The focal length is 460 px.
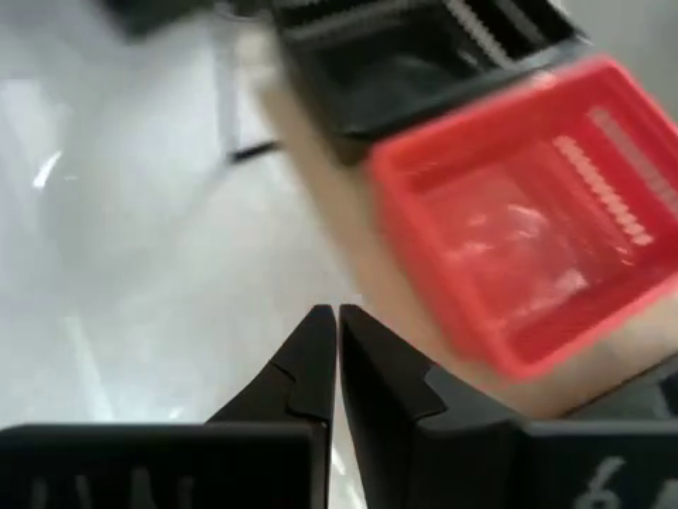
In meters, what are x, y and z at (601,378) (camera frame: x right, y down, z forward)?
(0.135, 0.064, 0.248)

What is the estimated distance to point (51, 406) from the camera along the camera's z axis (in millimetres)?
327

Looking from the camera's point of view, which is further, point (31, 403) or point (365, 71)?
point (31, 403)

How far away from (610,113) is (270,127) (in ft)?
0.611

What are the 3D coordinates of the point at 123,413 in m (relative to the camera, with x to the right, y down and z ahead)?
(-0.163, 0.120, 0.335)

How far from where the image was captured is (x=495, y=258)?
0.827ft

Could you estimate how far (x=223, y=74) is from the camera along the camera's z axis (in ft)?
1.514

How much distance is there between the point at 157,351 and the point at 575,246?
299 mm

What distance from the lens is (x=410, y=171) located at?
0.749ft

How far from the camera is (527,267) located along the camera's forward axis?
0.253 m

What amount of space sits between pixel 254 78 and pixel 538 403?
0.244m

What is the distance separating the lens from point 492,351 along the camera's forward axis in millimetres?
186

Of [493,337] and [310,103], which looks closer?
[493,337]

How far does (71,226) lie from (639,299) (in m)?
0.398

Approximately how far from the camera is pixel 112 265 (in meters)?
0.373

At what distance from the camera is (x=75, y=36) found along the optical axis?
0.449 meters

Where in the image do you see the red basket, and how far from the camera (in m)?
[560,212], 0.266 m

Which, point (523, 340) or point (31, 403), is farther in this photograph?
point (31, 403)
